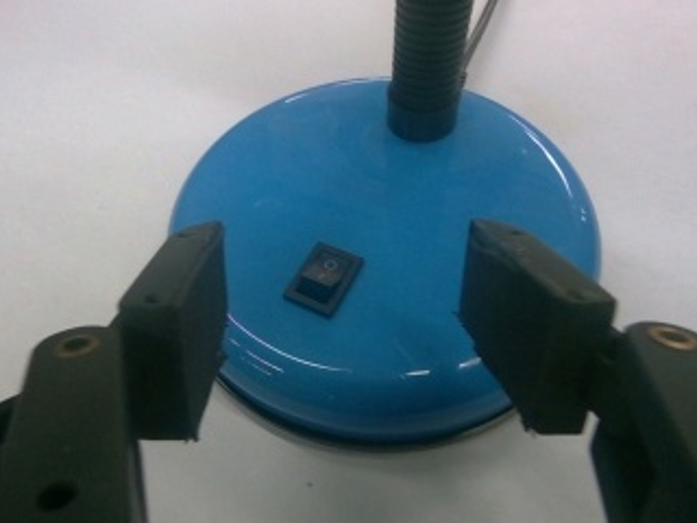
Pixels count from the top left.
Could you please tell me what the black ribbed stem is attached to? The black ribbed stem is attached to the top of the round blue base.
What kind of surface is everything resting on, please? Everything is resting on a plain, pale, whitish surface.
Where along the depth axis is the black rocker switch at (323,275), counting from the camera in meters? 0.132 metres
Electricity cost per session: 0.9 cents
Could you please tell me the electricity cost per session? The electricity cost per session is 0.9 cents.
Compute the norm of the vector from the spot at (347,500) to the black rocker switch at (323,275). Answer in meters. 0.060 metres
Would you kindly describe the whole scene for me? A glossy, round blue base with a black rocker switch and a black ribbed stem stands on a pale surface. Two dark gripper fingers reach in from the left and right edges of the view, and a thin cable runs beside the stem.
